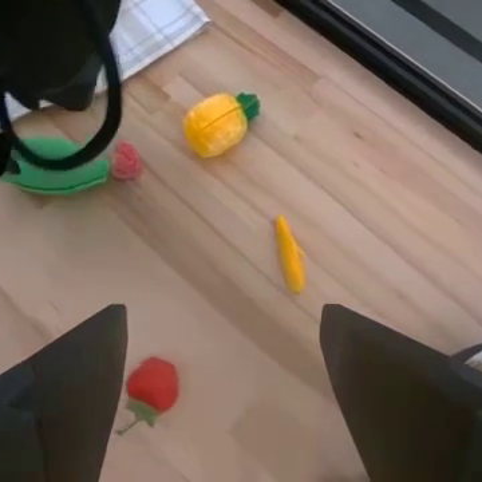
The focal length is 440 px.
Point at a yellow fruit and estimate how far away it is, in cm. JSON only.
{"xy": [217, 118], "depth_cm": 36.4}
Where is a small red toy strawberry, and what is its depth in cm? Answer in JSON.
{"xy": [153, 380], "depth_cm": 32.2}
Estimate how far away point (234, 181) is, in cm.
39.6
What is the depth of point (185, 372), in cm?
35.2
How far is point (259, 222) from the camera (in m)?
0.386
